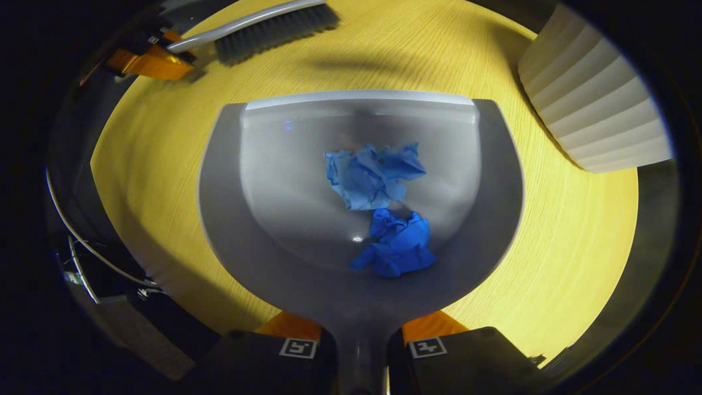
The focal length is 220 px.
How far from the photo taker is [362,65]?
15.7 cm

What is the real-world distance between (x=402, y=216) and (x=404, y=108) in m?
0.088

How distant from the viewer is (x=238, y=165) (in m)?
0.146

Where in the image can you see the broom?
[263,24]

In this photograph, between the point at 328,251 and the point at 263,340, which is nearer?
the point at 263,340

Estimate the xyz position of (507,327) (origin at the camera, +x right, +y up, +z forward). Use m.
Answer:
(0.153, -0.147, 0.127)

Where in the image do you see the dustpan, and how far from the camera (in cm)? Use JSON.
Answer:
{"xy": [250, 170], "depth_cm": 14.9}

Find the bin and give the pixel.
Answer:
(593, 110)

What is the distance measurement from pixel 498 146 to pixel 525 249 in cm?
10.3

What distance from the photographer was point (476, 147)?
0.454 feet

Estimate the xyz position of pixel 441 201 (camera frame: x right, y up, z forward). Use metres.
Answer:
(0.064, -0.003, 0.139)

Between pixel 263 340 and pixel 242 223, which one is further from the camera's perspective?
pixel 242 223

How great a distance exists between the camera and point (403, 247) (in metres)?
0.131

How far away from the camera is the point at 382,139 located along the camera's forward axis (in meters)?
0.144

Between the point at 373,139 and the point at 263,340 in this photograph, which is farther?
the point at 373,139

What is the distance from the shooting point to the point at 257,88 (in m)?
0.163

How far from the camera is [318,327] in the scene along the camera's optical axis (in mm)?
83

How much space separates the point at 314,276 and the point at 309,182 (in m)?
0.073

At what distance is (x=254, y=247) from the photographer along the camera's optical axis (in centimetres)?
12.7

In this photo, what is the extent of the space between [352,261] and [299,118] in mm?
124
